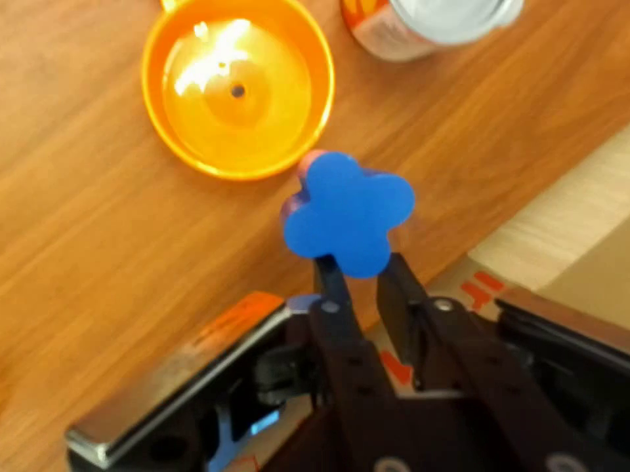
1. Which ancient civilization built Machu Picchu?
The Inca built Machu Picchu in the 15th century.
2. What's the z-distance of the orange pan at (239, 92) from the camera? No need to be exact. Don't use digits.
two hundred forty-five millimetres
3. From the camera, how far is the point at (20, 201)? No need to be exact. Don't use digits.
two hundred thirty-seven millimetres
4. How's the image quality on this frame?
Blurry, with bright glare on the orange container.
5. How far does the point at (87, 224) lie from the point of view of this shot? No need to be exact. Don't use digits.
two hundred forty-seven millimetres
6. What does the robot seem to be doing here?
It seems to be picking up or placing a small blue shape next to a round orange container.
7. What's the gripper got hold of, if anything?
It appears to be holding a blue flower- or star-shaped object between its fingertips.
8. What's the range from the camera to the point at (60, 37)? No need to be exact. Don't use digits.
two hundred twenty-six millimetres
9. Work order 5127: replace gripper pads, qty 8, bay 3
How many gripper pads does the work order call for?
8 pads
